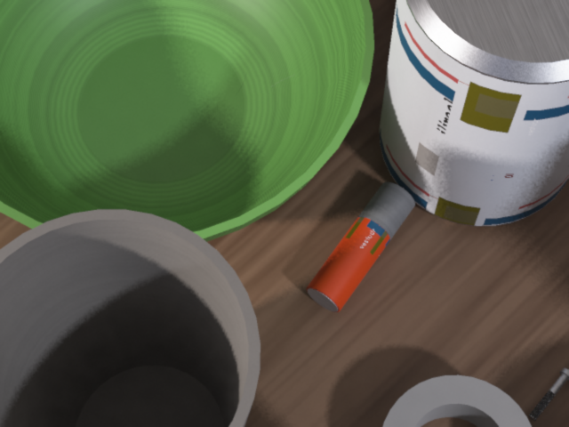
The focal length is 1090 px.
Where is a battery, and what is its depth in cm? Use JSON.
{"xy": [361, 246], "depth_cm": 38.5}
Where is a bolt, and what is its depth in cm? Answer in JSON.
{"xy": [550, 394], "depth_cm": 37.3}
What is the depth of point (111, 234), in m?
0.301
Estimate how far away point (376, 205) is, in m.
0.392
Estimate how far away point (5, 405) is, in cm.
31.2
